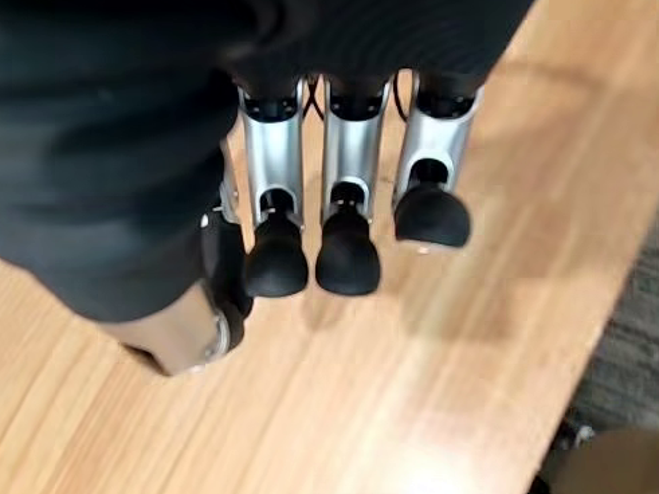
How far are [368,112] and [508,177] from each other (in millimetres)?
197

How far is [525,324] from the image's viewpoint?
0.869 ft

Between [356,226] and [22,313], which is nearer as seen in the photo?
[356,226]

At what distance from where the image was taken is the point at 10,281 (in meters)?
0.355

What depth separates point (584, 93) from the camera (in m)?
0.303

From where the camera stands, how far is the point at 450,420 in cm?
25.4

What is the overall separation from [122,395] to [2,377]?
12.0 cm

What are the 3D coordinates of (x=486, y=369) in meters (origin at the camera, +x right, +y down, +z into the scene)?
(0.094, 0.074, 0.260)

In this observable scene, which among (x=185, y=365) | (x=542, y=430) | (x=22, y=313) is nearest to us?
(x=185, y=365)

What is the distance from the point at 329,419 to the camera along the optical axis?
265 millimetres

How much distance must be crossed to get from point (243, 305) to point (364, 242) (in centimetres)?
5.3

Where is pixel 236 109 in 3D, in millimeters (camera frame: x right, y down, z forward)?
(-15, -22, 70)

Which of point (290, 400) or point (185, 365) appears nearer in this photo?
point (185, 365)

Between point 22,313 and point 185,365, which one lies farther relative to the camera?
point 22,313

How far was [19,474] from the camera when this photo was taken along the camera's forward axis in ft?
0.962

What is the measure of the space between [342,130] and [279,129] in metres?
0.019

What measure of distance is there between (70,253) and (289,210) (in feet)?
0.251

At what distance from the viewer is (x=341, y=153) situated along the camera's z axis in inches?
5.21

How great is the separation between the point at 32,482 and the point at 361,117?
0.353 meters

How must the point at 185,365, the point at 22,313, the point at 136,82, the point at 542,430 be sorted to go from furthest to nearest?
the point at 22,313, the point at 542,430, the point at 185,365, the point at 136,82

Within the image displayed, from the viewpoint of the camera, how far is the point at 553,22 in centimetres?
32.3

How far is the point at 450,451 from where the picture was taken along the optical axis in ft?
0.816

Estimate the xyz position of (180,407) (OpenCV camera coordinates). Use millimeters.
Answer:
(-105, 113, 285)
